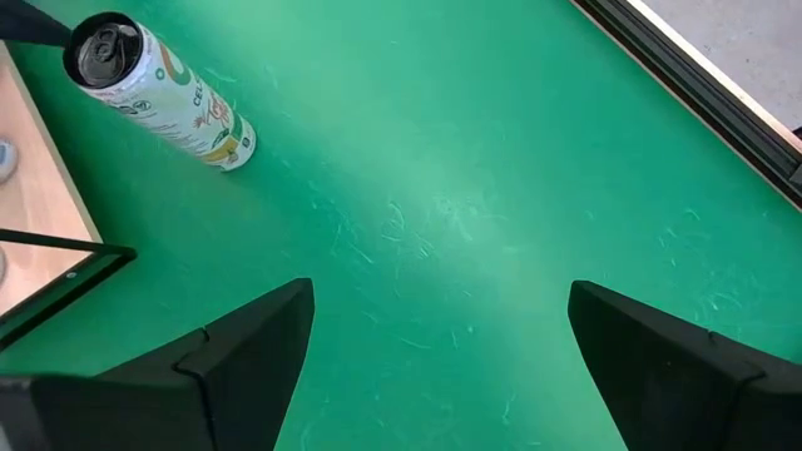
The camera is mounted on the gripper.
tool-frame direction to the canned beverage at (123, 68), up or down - up
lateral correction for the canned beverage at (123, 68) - left
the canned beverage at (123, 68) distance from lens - 25 centimeters
